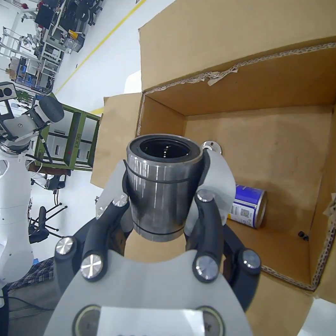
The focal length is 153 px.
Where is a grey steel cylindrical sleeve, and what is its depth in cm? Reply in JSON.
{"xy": [162, 187], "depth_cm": 9.0}
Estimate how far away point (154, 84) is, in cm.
28.5
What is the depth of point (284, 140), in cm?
25.6
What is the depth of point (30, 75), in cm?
417.3
